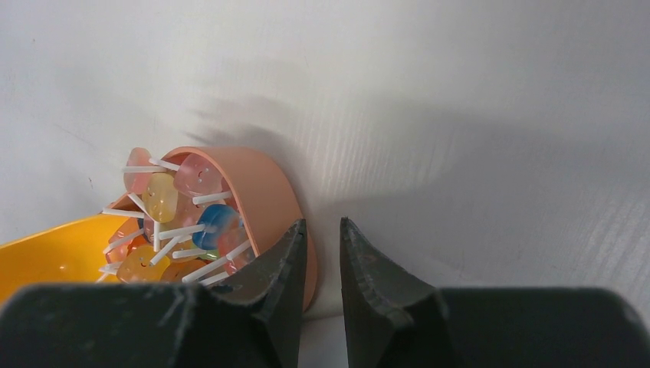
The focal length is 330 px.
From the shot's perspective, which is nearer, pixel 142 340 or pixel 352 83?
pixel 142 340

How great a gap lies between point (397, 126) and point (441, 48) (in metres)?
0.035

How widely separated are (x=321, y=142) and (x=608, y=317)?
0.468ft

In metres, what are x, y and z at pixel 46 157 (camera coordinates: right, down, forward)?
(-0.322, -0.034, 0.378)

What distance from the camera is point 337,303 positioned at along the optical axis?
0.563ft

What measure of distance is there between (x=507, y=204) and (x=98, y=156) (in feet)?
1.098

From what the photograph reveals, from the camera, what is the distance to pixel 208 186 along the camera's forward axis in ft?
0.523

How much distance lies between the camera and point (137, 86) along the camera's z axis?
255 millimetres

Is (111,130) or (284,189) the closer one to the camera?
(284,189)

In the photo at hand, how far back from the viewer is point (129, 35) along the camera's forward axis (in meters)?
0.253

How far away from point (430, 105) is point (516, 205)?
0.167 ft

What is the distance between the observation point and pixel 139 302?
33 millimetres

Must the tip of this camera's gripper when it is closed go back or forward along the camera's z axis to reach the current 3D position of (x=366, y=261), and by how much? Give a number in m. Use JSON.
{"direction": "back", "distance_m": 0.056}

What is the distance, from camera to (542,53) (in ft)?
0.369

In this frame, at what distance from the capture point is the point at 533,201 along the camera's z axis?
0.389 ft

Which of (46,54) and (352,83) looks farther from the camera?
(46,54)

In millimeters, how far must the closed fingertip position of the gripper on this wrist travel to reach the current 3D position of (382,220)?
28

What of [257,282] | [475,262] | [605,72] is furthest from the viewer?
[475,262]

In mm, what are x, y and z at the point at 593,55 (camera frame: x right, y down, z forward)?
(86, -42, 105)

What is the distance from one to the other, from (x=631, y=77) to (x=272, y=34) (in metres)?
0.152

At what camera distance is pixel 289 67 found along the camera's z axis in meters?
0.173

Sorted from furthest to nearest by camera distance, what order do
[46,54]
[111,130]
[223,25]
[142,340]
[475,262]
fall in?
[46,54] → [111,130] → [223,25] → [475,262] → [142,340]

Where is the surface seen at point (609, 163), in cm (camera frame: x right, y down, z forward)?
(9.2, -0.8, 10.6)

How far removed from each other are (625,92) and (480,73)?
0.043 meters

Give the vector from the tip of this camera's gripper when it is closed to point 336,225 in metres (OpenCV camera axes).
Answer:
(0.007, 0.001, 0.018)

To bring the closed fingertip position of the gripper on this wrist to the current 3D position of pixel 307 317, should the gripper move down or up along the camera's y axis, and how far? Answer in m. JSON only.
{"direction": "down", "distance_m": 0.055}

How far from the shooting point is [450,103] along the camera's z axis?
13.1 cm
